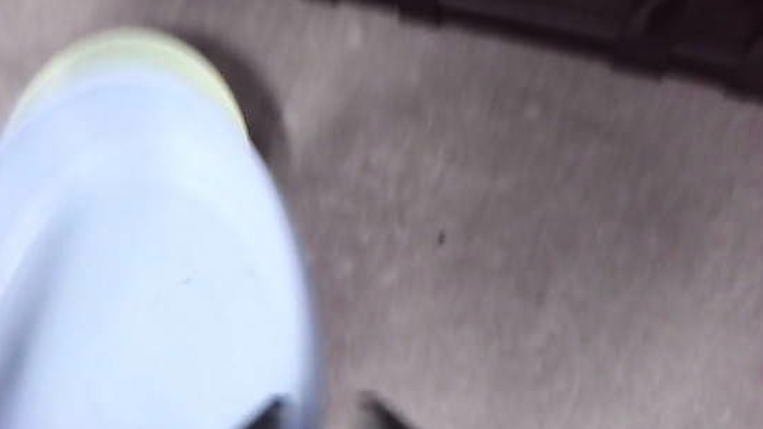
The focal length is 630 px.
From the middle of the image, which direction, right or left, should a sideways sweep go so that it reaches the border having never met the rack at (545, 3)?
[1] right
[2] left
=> 2
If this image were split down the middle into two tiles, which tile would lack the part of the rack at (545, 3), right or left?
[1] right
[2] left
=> 2
